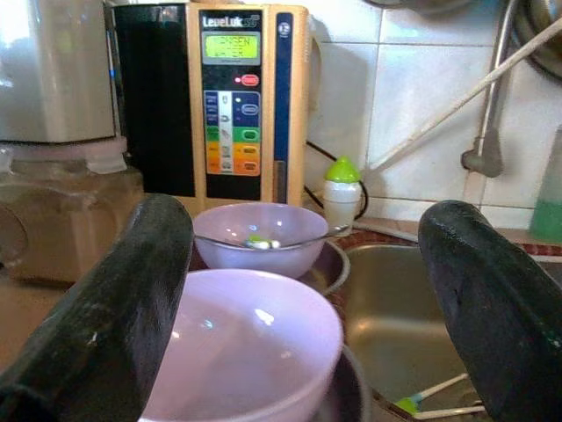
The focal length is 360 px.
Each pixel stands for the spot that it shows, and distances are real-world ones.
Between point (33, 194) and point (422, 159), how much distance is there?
517 millimetres

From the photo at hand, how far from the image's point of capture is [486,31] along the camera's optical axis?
500mm

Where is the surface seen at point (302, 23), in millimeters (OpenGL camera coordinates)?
(22, 203, -380)

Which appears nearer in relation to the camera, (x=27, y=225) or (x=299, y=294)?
(x=299, y=294)

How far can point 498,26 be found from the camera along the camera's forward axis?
48.2 centimetres

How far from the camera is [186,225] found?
0.311ft

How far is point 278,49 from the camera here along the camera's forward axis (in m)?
0.389

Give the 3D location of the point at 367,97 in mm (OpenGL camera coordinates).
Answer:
(132, 177, -549)

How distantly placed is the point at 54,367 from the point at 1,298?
1.264 feet

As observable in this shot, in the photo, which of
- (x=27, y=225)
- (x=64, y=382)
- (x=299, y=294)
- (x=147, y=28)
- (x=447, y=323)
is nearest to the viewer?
(x=64, y=382)

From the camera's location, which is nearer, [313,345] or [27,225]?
[313,345]

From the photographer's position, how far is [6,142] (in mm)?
310

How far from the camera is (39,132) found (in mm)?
304

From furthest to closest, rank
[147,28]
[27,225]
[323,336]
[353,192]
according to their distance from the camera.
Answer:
[353,192], [147,28], [27,225], [323,336]

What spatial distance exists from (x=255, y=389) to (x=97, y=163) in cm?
25.1

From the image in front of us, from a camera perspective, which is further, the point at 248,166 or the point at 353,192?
the point at 353,192

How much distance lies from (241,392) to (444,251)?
177 mm

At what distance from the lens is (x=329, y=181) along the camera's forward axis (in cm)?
49.0

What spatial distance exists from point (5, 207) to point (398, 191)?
517 millimetres

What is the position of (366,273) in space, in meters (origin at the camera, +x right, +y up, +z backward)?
(0.122, -0.091, -0.514)

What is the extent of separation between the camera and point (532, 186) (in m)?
0.554

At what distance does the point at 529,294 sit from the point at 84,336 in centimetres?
7.6

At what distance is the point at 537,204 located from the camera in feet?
1.753
